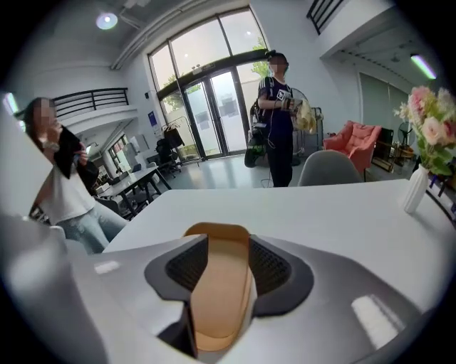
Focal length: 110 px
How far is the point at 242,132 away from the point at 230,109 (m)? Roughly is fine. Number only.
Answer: 0.7
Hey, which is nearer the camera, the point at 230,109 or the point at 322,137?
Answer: point at 322,137
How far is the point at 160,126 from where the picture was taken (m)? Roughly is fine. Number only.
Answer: 2.9
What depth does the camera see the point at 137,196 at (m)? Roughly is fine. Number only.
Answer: 1.2
